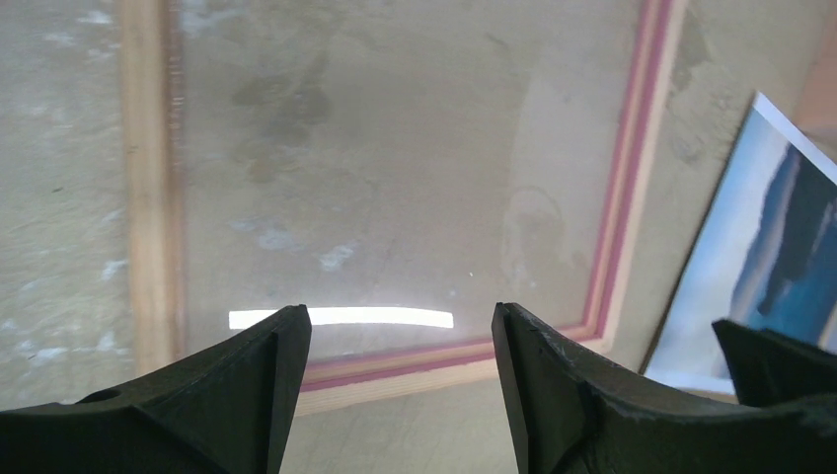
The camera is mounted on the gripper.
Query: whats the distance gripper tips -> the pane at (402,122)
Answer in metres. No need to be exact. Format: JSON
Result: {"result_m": 0.13}
